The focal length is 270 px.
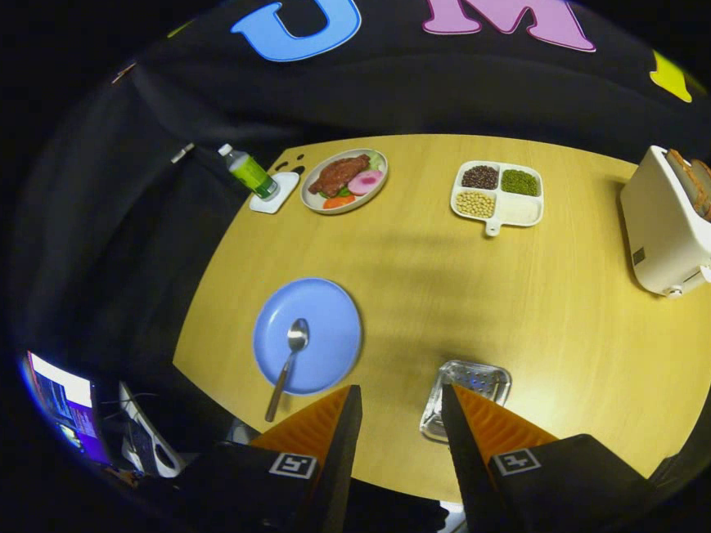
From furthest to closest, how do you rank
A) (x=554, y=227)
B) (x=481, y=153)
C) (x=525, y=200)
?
1. (x=481, y=153)
2. (x=525, y=200)
3. (x=554, y=227)

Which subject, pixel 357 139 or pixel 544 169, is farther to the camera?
pixel 357 139

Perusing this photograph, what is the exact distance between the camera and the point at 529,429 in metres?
0.071

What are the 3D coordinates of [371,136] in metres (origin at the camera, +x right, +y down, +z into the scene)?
(0.030, -0.430, 0.686)

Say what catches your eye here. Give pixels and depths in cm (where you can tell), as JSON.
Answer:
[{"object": "white toaster", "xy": [676, 223]}, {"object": "round wooden table", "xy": [567, 309], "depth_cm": 26.2}, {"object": "metal spoon", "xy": [287, 365], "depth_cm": 39.2}, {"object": "blue plate", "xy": [317, 329], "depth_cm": 41.2}, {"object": "wire cutlery holder", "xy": [483, 379]}, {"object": "green bottle", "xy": [249, 172], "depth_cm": 58.5}]

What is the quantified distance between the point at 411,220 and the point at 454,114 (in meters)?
0.347

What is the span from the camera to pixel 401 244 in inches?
17.04

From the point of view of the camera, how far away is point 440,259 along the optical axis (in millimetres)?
387

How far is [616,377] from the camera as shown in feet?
0.596

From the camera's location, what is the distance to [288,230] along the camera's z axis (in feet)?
1.919

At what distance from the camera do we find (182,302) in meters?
0.931

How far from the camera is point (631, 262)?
0.233 meters

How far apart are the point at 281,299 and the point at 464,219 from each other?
0.347 metres

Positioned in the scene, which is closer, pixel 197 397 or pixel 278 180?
pixel 278 180

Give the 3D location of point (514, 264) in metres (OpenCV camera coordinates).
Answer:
(0.220, -0.007, 0.328)

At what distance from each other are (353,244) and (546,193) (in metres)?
0.360

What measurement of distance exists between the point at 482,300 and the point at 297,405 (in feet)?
1.094

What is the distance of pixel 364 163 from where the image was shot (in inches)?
21.68
